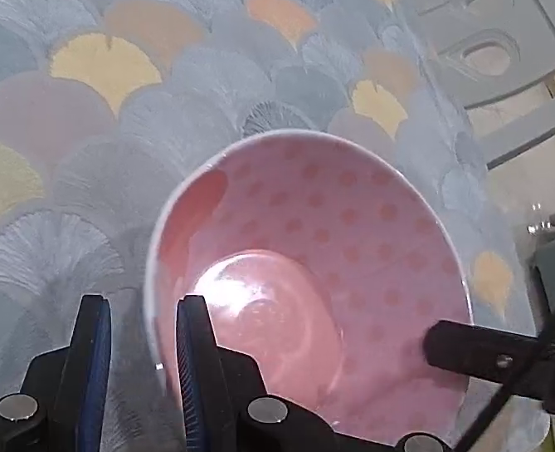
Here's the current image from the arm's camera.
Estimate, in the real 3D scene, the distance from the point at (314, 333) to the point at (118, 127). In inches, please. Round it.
5 inches
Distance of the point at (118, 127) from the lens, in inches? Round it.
9 inches
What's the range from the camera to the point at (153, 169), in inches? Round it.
9 inches
